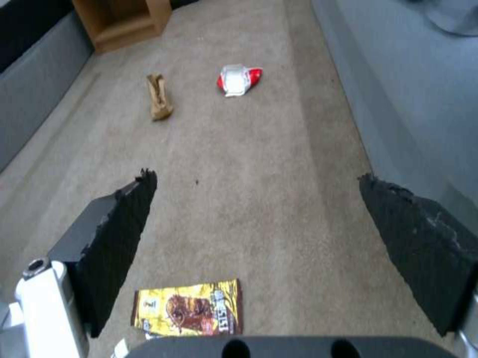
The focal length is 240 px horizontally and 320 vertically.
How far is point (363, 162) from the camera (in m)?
0.547
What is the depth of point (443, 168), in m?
0.259
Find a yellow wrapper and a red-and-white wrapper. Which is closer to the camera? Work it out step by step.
Yellow wrapper: pixel (206, 309), depth ~ 44.3 cm
Red-and-white wrapper: pixel (236, 78), depth ~ 82.1 cm
Compare the depths: 44.3 < 82.1
Answer: yellow wrapper
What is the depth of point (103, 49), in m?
1.411
